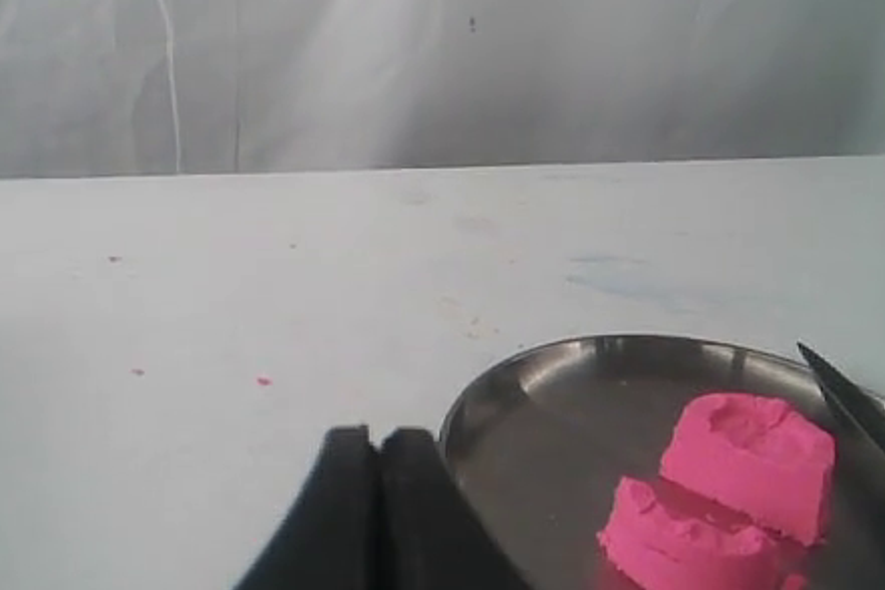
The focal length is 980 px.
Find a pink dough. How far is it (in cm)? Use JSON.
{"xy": [741, 450], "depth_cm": 41.6}
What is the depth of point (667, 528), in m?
0.371
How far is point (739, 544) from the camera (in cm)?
35.7
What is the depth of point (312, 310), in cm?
55.5
